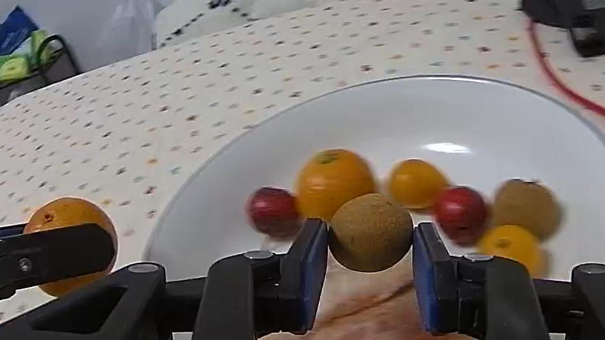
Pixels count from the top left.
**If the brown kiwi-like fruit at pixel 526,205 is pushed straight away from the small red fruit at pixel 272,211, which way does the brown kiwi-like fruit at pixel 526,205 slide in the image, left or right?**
right

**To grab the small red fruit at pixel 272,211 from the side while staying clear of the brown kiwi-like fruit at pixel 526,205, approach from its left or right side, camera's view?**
left

